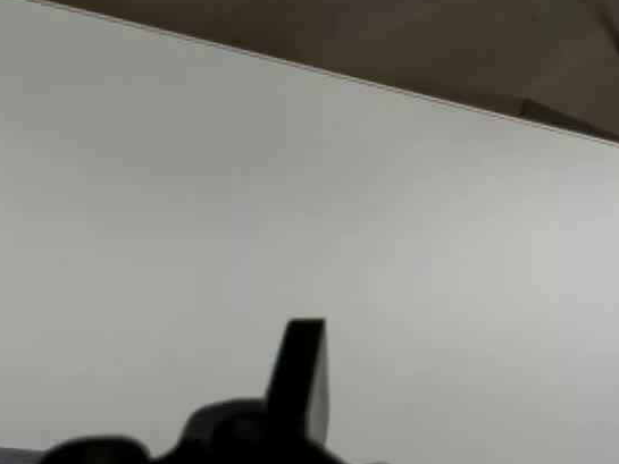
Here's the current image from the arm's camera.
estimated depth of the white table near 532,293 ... 53 cm
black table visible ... No
